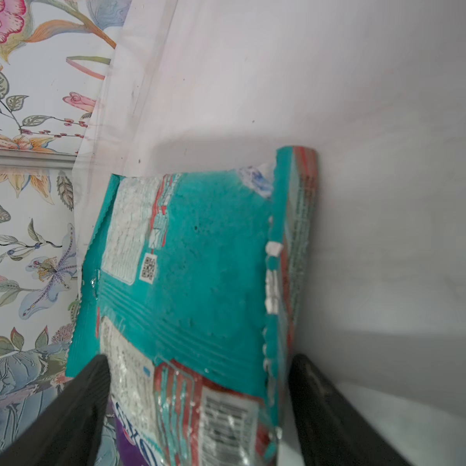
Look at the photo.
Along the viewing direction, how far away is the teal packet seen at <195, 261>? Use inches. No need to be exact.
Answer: about 4 in
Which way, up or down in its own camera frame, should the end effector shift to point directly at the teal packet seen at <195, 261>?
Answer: up
